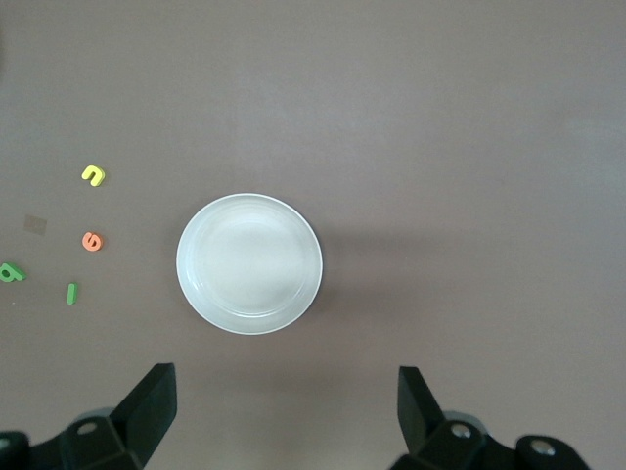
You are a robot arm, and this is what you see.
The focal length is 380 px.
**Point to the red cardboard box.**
no red cardboard box in view

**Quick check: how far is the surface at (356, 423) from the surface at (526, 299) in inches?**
around 12.5 inches

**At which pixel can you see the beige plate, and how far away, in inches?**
(249, 264), 21.1 inches

